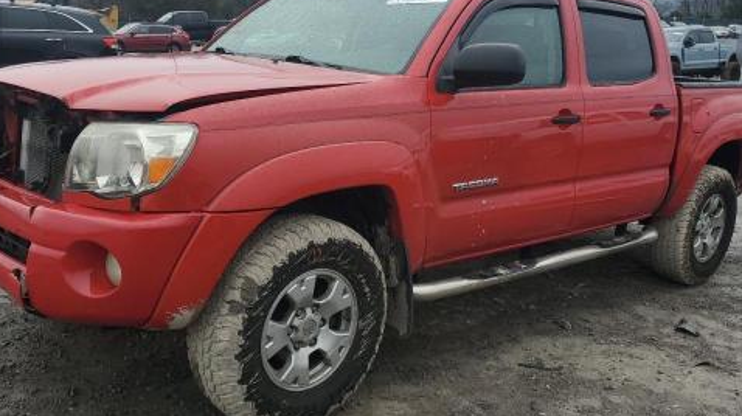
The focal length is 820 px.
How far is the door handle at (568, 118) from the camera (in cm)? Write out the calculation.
Edge pixels: (551, 118), (581, 120)
True size ≈ 14.2 cm
Size in the image = sqrt((581 - 551)^2 + (120 - 118)^2) = 30 px
Depth = focal length * true size / size in the image = 820 * 14.2 / 30 = 388.1 cm
